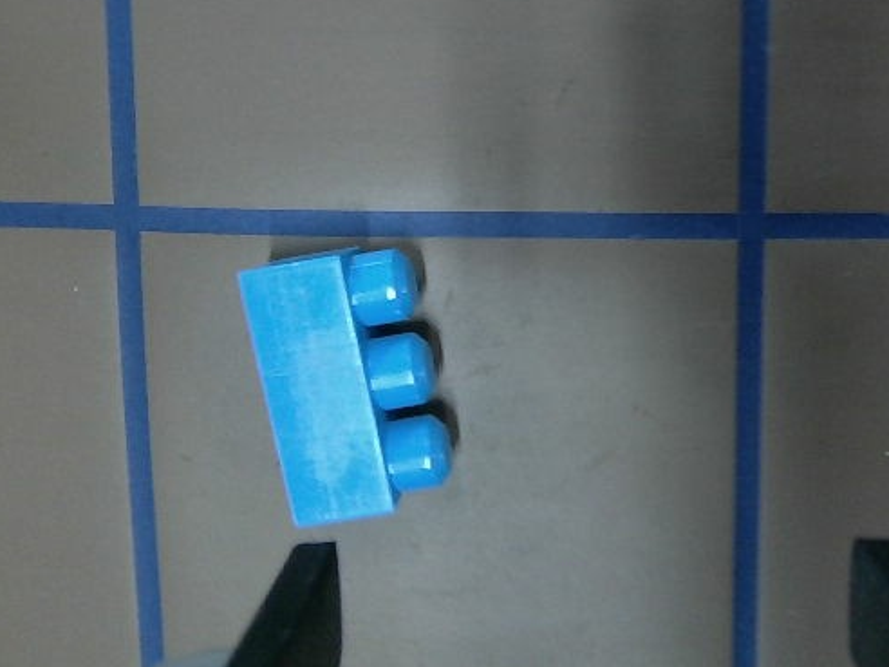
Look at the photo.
- lateral correction for the blue brick at [322, 394]: Left
- the blue brick at [322, 394] depth from viewpoint: 293 mm
